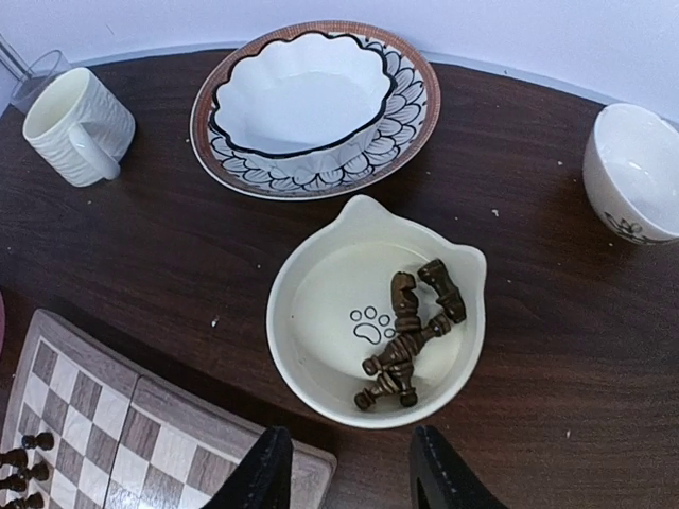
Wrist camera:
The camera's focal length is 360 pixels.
Q: am i right that the point at column 512, row 378 is further from camera than the point at column 498, row 72
Answer in JSON.
A: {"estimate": false}
Q: Would you say the point at column 599, row 180 sits under 47 cm away from the camera? Answer in JSON.
A: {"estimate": true}
Q: Is the point at column 365, row 397 more remote from the camera than the point at column 168, row 297? Answer in JSON.
A: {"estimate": false}
Q: I'd like to know the distance between the point at column 599, row 180 and the point at column 168, row 297. (in centimetres) A rough figure will do. Answer in JSON.
A: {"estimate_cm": 33}
Q: Estimate the true distance between the point at column 498, row 72 and the point at column 365, row 397. (in centimetres) A rough figure will do. Answer in JSON.
A: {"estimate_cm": 33}
Q: Find the distance between the point at column 587, row 223 and the camera. (in centimetres) A rough figure will do. Answer in JSON.
A: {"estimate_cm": 25}
Q: What's the camera depth reading for the point at column 407, row 113 (centimetres)? A rough figure will do. Answer in JSON.
A: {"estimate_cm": 27}
